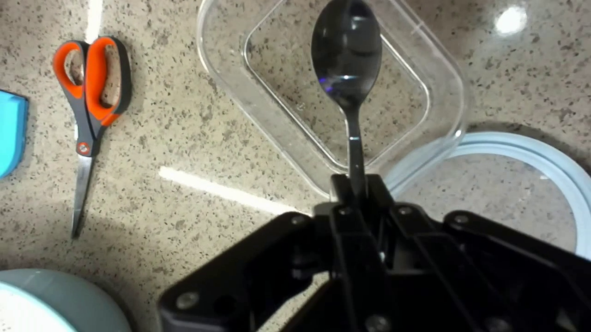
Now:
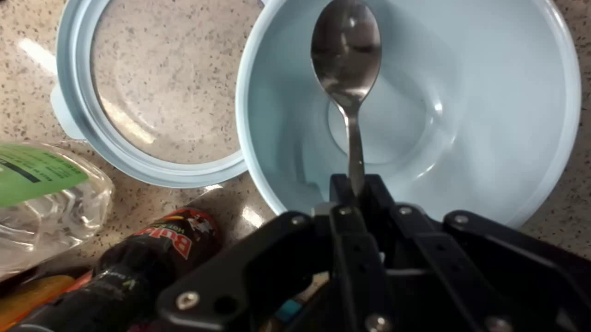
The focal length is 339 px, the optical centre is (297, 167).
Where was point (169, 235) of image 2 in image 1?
out of view
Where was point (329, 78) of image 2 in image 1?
moved
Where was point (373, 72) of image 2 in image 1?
moved
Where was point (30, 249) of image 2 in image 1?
out of view
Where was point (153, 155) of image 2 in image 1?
hidden
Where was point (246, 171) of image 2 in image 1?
hidden
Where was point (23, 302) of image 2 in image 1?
out of view
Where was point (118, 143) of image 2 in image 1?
hidden
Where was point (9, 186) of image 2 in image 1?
out of view
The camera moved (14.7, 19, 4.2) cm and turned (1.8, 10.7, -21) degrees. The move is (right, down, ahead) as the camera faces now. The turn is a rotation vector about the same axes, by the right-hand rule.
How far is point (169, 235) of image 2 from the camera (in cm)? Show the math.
In image 1: out of view, so can't triangulate
Estimated depth ≈ 21.1 cm
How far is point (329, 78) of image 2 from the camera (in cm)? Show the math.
In image 1: it moved, so can't triangulate
Estimated depth ≈ 18.8 cm
